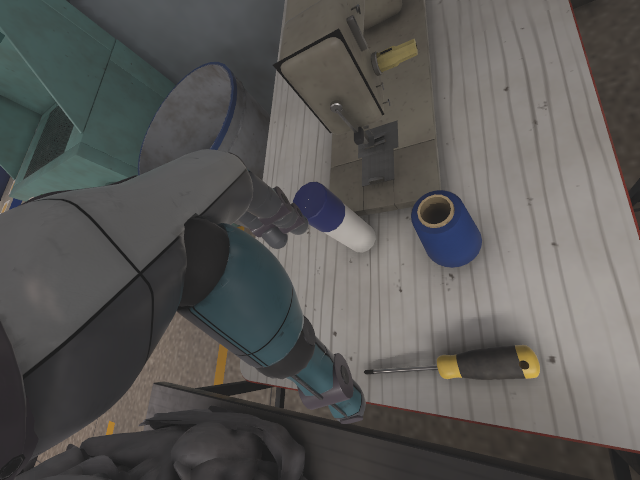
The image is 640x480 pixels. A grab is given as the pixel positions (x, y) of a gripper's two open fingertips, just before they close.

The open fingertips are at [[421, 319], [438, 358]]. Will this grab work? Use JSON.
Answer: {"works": false, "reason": "finger_hits_object"}

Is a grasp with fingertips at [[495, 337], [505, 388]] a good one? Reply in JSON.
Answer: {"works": true}

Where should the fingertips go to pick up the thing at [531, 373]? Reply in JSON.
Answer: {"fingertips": [[455, 345], [465, 386]]}

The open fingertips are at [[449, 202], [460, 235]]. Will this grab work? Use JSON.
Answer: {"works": false, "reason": "too_narrow"}

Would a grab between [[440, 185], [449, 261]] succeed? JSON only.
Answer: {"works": true}

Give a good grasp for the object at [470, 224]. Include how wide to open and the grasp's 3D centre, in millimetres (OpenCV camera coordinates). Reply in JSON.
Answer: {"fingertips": [[410, 239], [477, 209]], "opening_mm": 74, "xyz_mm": [134, -16, 315]}

